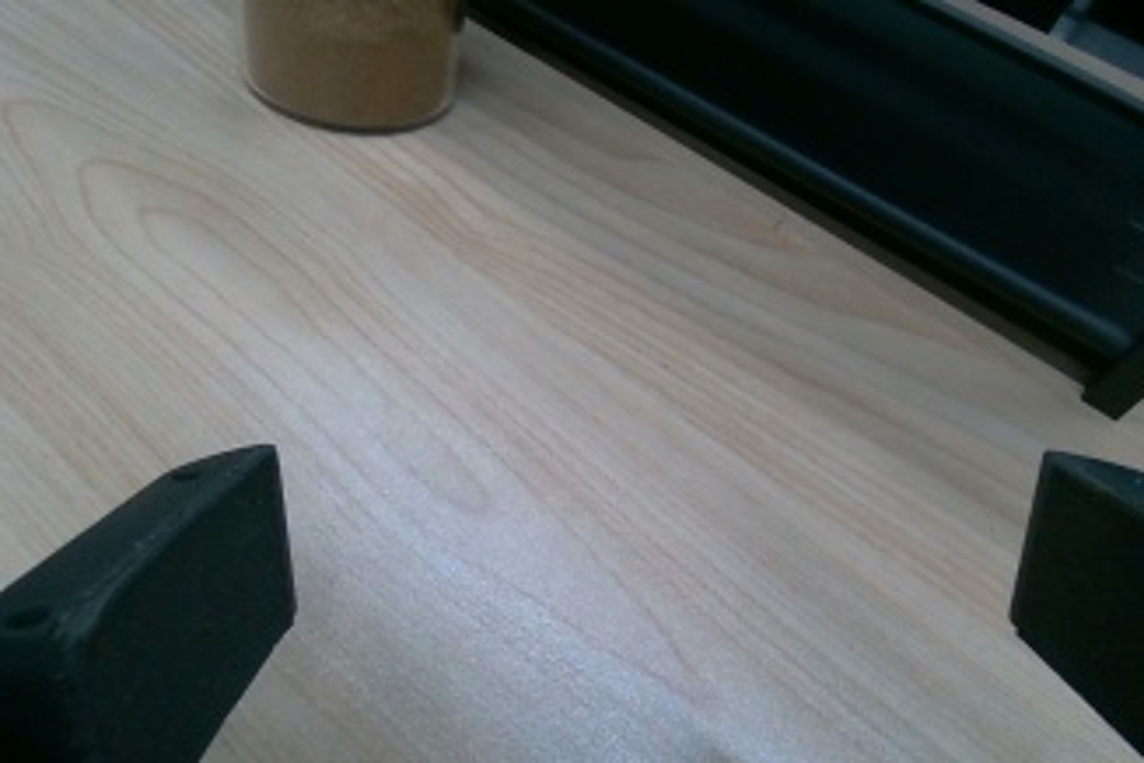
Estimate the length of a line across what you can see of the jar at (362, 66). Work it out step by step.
True span ≈ 3.7 cm
Edge pixels: (250, 66), (456, 66)
Span in the image = 456 − 250 = 206 px
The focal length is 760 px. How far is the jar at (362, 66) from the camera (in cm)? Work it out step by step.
Distance from the camera = focal length × true span ÷ span in the image = 760 × 3.7 ÷ 206 = 13.7 cm
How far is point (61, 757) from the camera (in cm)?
3.7
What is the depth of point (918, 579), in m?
0.10
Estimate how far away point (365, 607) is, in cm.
8.4
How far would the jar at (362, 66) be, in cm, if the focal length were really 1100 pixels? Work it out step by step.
Distance from the camera = focal length × true span ÷ span in the image = 1100 × 3.7 ÷ 206 = 19.8 cm
